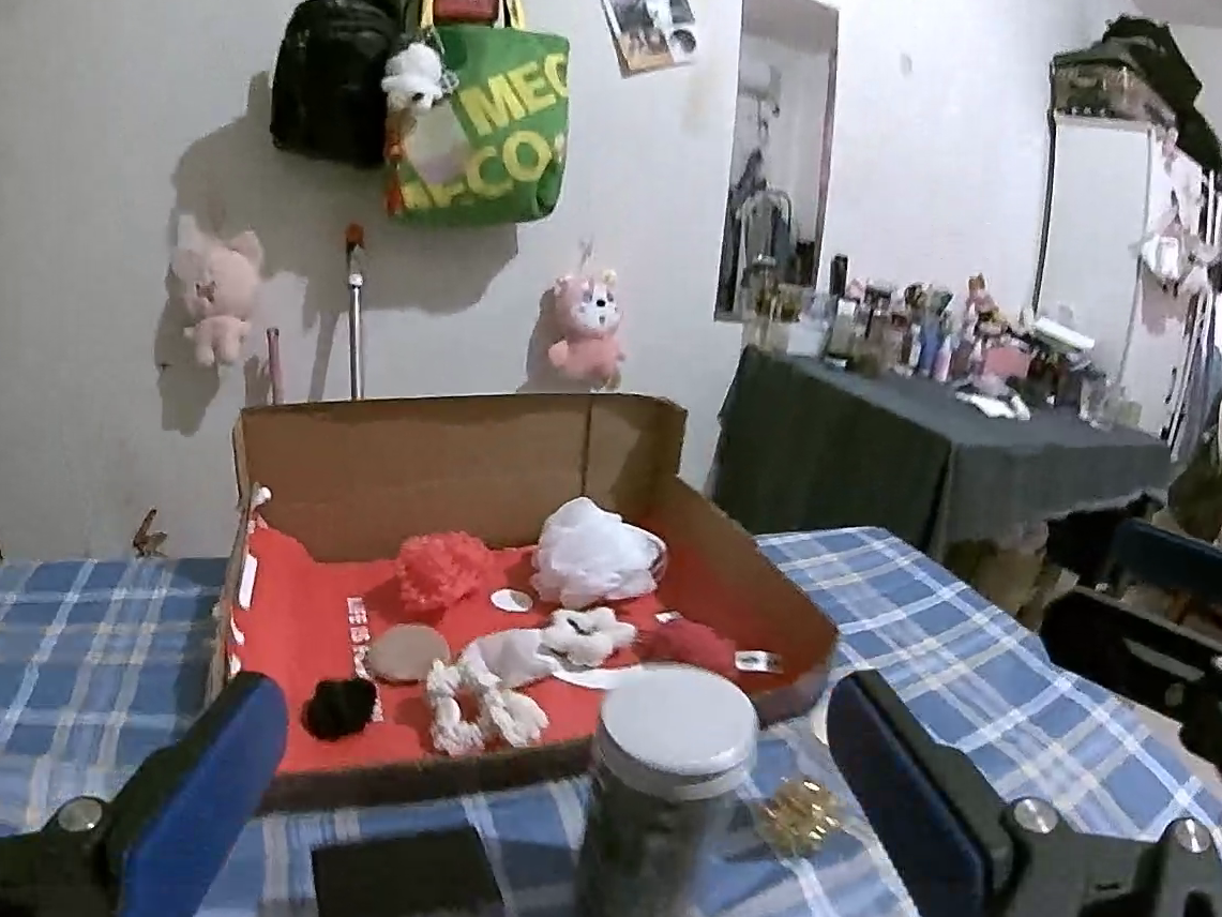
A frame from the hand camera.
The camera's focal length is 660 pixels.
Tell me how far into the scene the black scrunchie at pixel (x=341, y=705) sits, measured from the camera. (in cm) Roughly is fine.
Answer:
Maybe 34 centimeters.
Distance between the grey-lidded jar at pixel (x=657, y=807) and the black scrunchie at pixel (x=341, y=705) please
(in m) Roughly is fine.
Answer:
Straight line: 0.21 meters.
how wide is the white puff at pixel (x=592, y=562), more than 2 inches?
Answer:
yes
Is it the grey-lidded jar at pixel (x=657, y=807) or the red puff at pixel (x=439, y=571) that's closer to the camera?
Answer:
The grey-lidded jar is closest.
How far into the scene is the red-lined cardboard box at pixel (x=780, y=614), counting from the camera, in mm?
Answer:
427 millimeters from the camera.
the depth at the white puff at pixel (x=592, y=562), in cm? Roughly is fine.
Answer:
The white puff at pixel (x=592, y=562) sits about 48 centimeters away.
